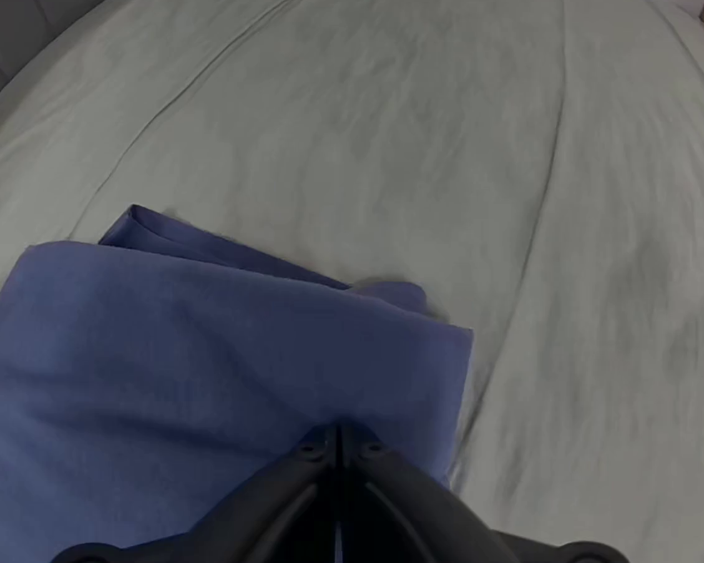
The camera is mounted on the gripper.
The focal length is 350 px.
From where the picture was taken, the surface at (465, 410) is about 13.1 cm away.
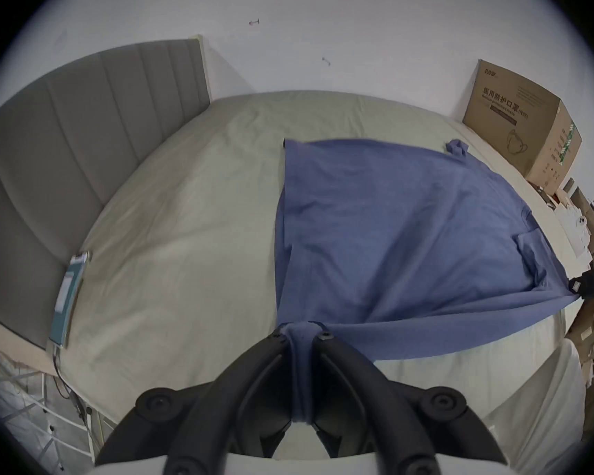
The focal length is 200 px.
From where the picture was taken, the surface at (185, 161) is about 35.1 cm away.
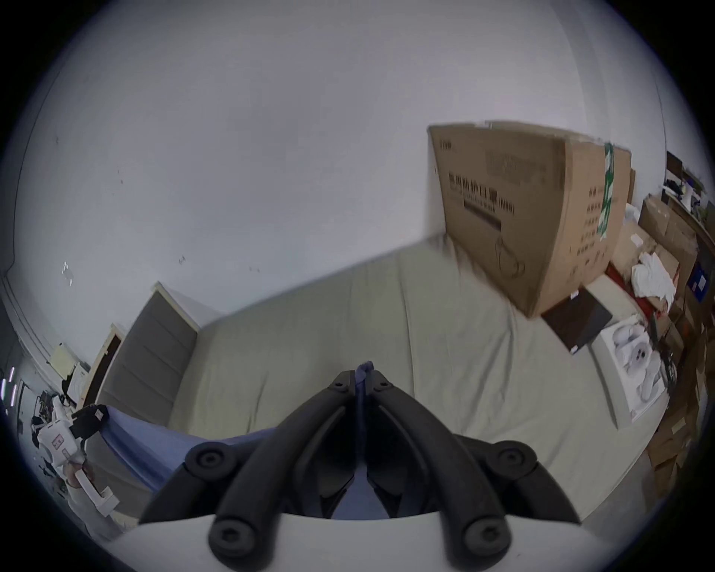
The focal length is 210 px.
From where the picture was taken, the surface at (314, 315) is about 83.1 cm away.
